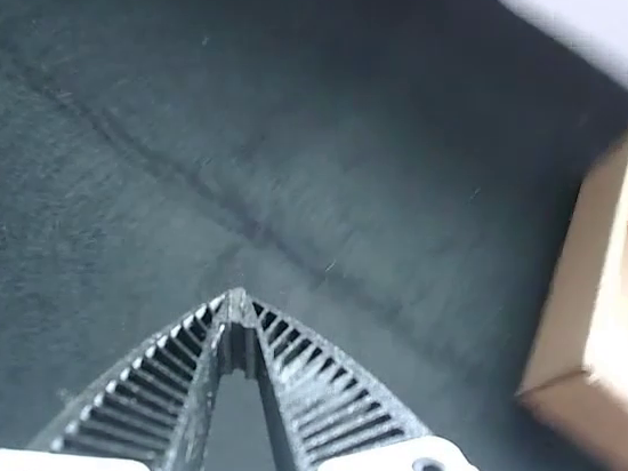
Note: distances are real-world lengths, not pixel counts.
Question: how far apart the spot at x=298, y=274 and the spot at x=474, y=54
Answer: around 0.285 metres

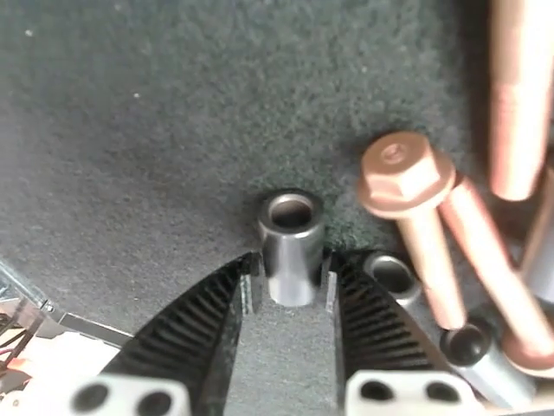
Question: how far apart the spot at x=27, y=21 and the spot at x=262, y=103
Answer: around 0.061 metres

